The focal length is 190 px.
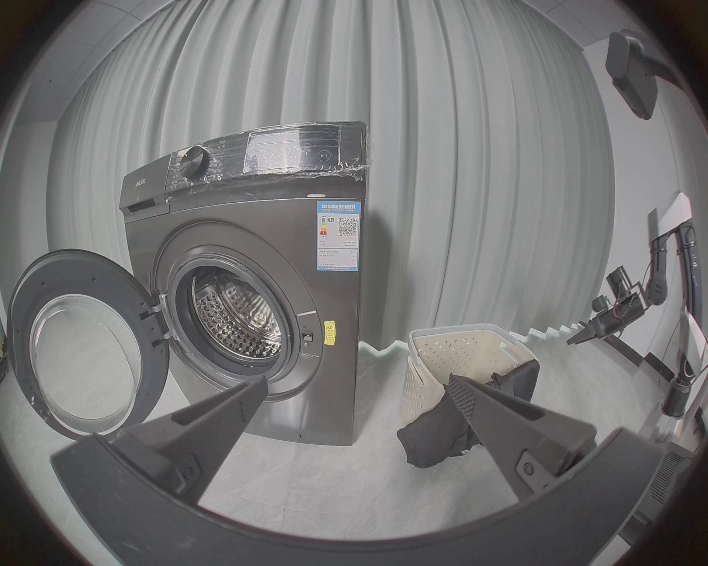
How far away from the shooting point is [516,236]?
867mm

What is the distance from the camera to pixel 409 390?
56.6cm

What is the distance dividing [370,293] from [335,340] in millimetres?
606

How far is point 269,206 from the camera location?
28.2 cm

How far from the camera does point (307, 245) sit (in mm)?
304

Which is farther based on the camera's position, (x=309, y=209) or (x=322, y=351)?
(x=322, y=351)

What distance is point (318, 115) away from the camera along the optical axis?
2.173 ft

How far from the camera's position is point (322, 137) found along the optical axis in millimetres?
247

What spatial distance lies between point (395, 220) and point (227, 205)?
66.1cm

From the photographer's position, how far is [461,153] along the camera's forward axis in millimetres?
736

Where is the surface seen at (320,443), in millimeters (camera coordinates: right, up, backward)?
(-111, -534, -512)

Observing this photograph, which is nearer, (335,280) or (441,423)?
(335,280)

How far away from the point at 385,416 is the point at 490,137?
53.59 inches

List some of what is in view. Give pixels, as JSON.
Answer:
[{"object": "drum", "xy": [233, 317]}, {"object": "machine", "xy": [251, 295]}]

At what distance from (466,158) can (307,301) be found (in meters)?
0.971

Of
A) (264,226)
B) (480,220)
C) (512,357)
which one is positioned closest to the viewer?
(264,226)

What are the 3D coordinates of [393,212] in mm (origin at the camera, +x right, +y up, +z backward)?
(171, 301, -785)

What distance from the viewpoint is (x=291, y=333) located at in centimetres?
37.1
